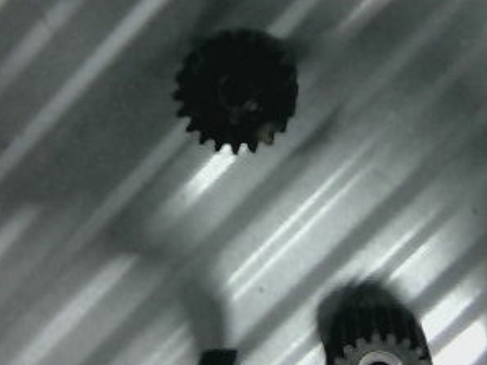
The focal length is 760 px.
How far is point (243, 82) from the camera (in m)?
0.132
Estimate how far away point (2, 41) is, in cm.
13.7
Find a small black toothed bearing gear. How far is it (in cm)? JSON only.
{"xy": [238, 77], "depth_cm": 13.2}
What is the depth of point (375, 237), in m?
0.151
